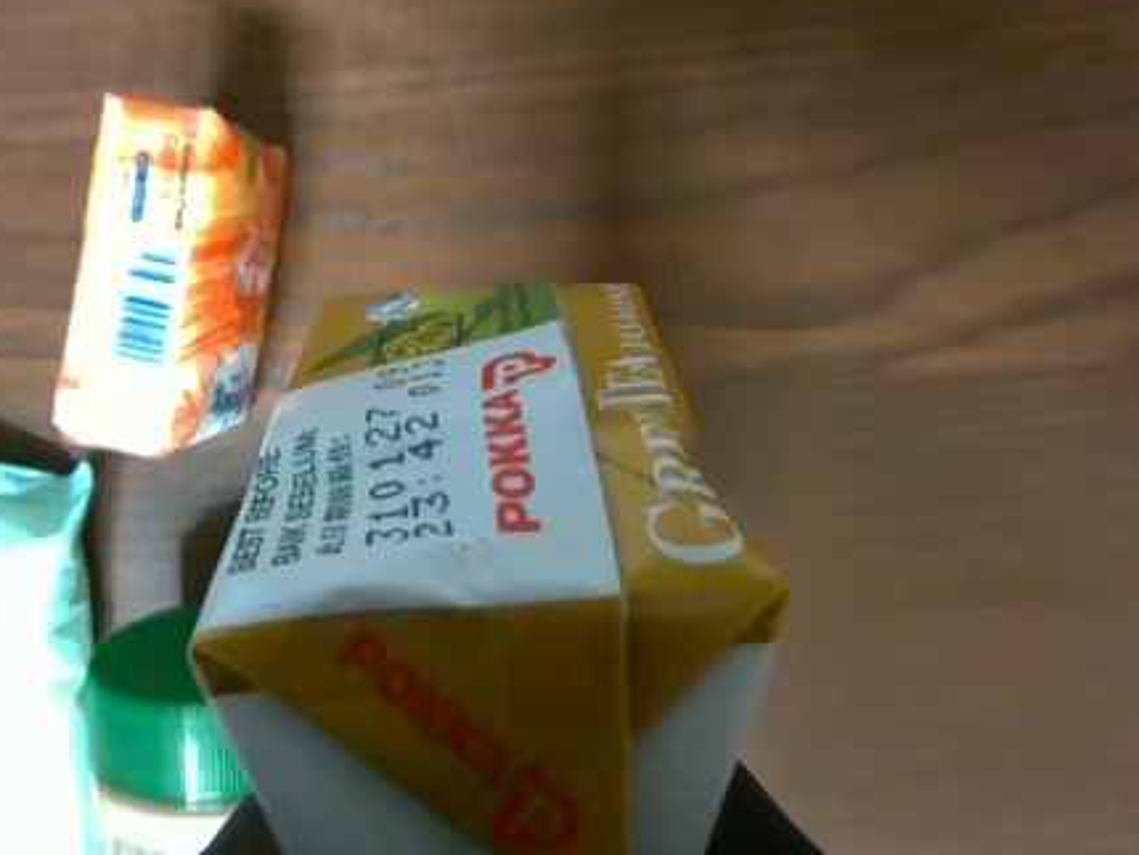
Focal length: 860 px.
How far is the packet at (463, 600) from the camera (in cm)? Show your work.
Actual size ≈ 3.8 cm
Opposite edges: (207, 600), (785, 600)
Size in the image = 785 - 207 = 578 px
Distance = focal length * actual size / size in the image = 860 * 3.8 / 578 = 5.7 cm
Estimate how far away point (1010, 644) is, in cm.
24.0
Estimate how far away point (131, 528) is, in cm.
24.4
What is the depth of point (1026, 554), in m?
0.23
